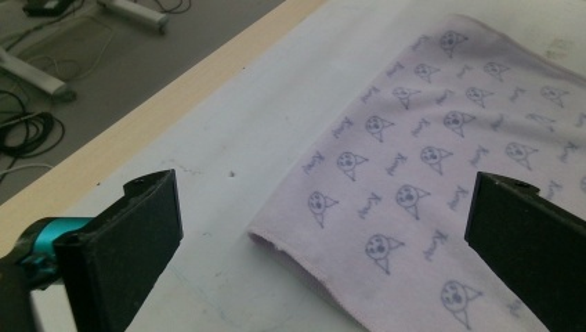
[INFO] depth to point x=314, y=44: 383 millimetres
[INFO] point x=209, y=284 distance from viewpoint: 222 millimetres
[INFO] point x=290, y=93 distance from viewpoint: 333 millimetres
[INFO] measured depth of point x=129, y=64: 1364 millimetres
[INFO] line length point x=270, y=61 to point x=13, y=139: 1272 millimetres
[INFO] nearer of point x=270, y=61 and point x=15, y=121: Point x=270, y=61
